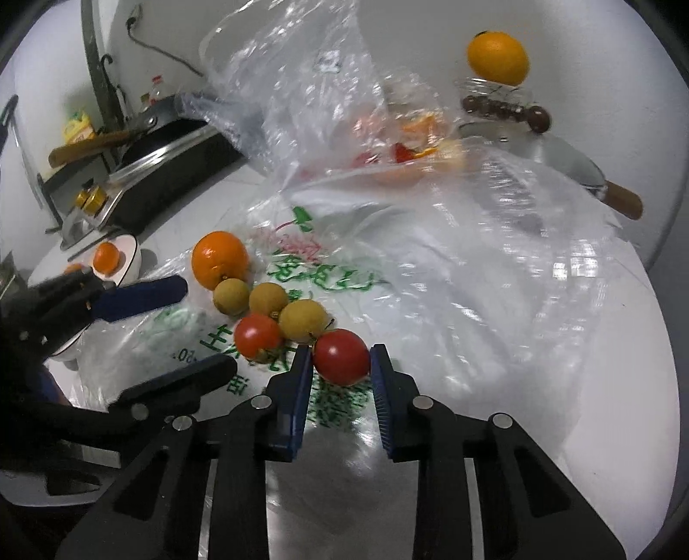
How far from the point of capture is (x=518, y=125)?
7.95 inches

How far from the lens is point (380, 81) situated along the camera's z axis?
0.749 ft

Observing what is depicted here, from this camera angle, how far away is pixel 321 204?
0.596ft

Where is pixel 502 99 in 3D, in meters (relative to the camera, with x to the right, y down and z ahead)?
(0.233, -0.264, 0.272)

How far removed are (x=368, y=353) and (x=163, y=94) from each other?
0.883m

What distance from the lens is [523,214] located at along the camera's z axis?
0.335ft

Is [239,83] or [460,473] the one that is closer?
[460,473]

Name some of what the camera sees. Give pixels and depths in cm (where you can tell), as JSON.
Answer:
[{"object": "flattened plastic bag", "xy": [327, 276], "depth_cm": 19.1}, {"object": "white counter", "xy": [604, 345]}, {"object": "red cherry tomato", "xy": [256, 335], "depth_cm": 13.6}, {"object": "white bowl", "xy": [128, 259]}]

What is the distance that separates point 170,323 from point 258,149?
254mm

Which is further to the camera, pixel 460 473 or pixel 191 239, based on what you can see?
pixel 191 239

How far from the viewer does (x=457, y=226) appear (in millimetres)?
113

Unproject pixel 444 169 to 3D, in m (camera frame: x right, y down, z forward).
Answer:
(0.050, -0.055, 0.118)

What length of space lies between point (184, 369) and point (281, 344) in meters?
0.062

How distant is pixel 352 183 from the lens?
164 millimetres

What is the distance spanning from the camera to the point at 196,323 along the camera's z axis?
0.175 meters

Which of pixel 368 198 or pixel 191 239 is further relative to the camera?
pixel 191 239

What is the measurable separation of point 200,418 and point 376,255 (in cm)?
15.3

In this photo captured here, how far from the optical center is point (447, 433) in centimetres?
6.2
